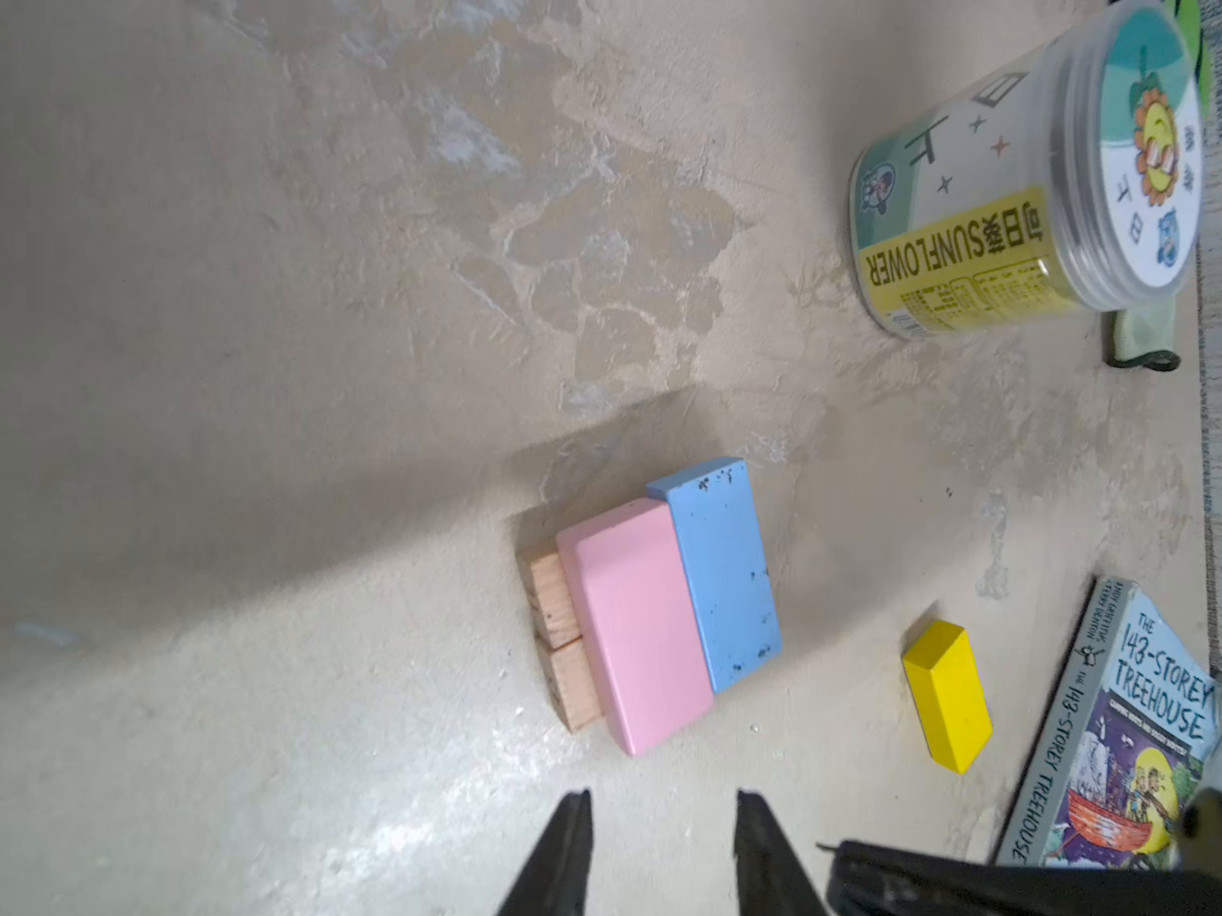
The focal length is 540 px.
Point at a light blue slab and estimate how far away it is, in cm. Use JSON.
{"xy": [722, 577], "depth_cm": 16.0}
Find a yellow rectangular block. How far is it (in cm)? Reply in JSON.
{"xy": [947, 694], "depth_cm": 24.8}
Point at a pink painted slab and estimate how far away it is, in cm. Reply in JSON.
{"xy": [641, 627], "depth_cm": 14.7}
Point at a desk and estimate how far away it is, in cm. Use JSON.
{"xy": [257, 418], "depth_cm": 12.6}
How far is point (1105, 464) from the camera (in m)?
0.35
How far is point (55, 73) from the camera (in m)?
0.11
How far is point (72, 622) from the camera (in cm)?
11.2
